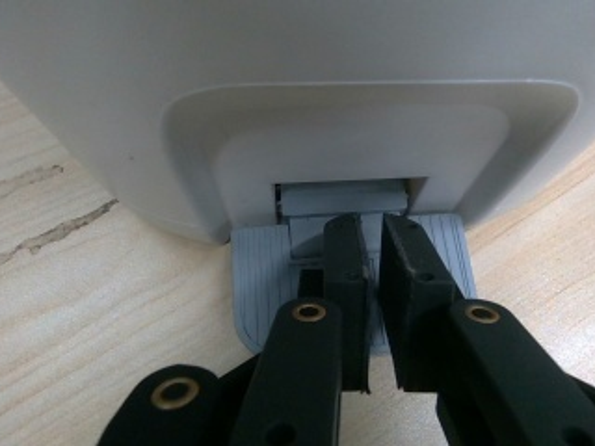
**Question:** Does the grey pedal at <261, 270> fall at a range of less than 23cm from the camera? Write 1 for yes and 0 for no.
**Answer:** 1

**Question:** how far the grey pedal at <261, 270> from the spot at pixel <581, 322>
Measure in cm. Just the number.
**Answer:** 10

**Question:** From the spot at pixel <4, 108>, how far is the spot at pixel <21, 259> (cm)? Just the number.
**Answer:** 6

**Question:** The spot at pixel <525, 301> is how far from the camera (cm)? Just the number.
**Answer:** 12

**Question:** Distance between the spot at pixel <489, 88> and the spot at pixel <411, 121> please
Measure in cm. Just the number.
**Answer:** 2

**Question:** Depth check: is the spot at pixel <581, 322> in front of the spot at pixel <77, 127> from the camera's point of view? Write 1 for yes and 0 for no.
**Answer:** 0

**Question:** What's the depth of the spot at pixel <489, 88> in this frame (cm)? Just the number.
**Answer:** 6

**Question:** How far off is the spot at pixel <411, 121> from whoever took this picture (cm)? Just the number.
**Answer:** 8

